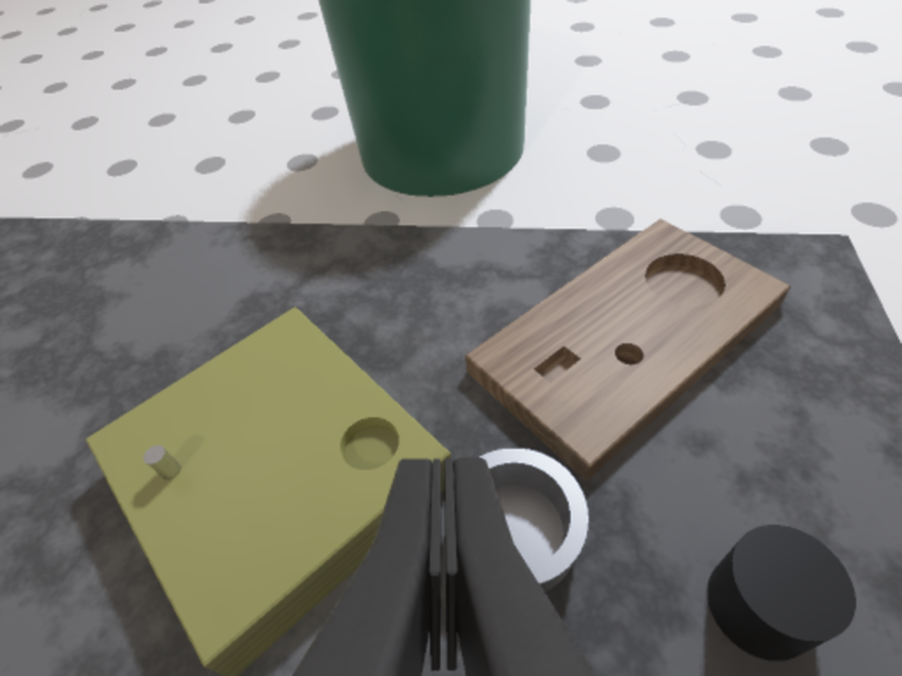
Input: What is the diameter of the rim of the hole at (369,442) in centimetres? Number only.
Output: 1.5
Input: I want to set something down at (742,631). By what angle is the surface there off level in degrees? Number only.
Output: 90
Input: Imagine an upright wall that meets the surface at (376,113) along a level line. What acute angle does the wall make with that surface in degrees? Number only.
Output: 2
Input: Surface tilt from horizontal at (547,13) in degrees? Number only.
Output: 0
